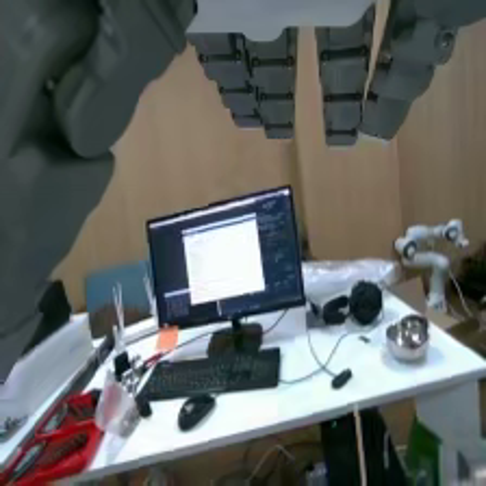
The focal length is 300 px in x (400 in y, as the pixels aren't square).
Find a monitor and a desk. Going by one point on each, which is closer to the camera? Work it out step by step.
Monitor: at (226, 261), depth ≈ 109.6 cm
Desk: at (304, 387), depth ≈ 82.3 cm
Comparison: 82.3 < 109.6
Closer: desk
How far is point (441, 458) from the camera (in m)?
1.004
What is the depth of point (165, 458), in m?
0.725
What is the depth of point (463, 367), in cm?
75.4
